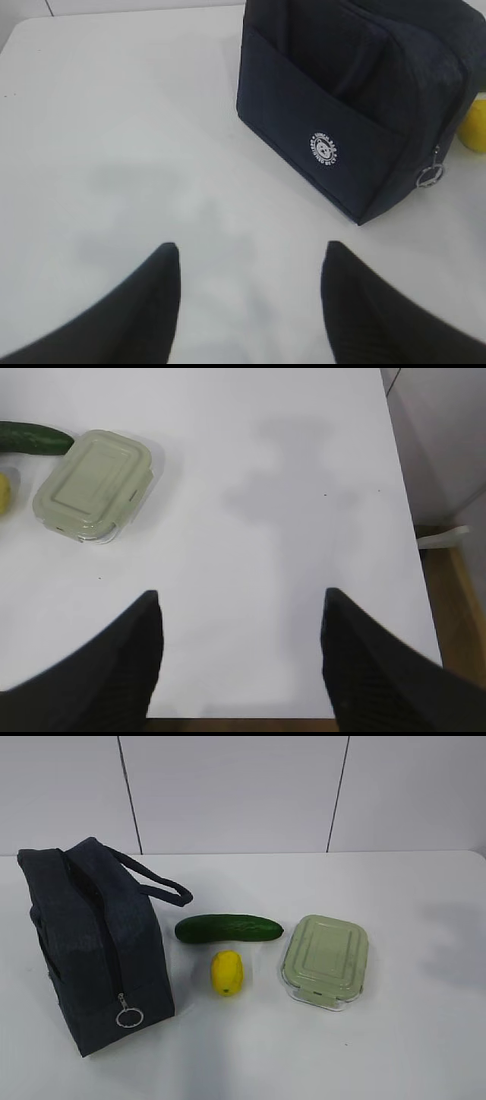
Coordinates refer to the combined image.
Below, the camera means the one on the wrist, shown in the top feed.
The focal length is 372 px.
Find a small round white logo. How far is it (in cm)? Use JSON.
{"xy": [325, 146], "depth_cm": 35.9}
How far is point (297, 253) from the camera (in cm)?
36.8
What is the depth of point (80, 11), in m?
0.634
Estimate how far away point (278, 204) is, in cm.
40.3
